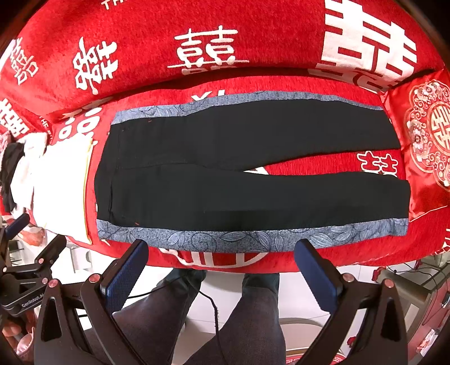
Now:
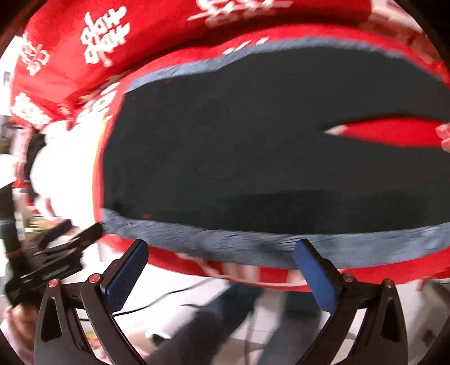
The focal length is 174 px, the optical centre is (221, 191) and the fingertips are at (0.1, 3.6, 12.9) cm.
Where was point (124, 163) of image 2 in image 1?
[116, 185]
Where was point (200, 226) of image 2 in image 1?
[175, 229]
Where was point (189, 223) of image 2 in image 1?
[168, 227]
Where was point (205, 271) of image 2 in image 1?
[178, 261]
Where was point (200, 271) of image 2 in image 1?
[175, 261]
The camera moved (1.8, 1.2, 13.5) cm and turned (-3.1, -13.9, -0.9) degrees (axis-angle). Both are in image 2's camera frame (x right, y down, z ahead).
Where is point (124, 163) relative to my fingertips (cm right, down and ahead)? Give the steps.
Match in image 1: (116, 185)
Lens distortion: too large to triangulate
Depth ~ 26.8 cm
Right of the camera ~ -17.0 cm
Down from the camera ~ -4.9 cm
From the fingertips = (right, down, depth) - fingertips = (-17.0, -4.9, 26.8) - (0.1, 3.6, 12.9) = (-17.1, -8.5, 13.9) cm
Would the fingertips close on that exact spot? no
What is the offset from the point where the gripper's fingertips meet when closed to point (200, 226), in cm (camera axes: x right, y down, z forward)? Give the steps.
Match in image 1: (175, 229)
Lens distortion: too large to triangulate
Depth ~ 21.5 cm
Right of the camera = (x - centre x) * depth / focal length = (200 - 221) * 21.5 / 174 = -2.6 cm
Down from the camera = (y - centre y) * depth / focal length = (226 - 191) * 21.5 / 174 = 4.3 cm
From the fingertips = (right, down, depth) - fingertips = (-2.6, 4.3, 21.5) - (0.1, 3.6, 12.9) = (-2.7, 0.7, 8.6) cm
Would the fingertips close on that exact spot? no
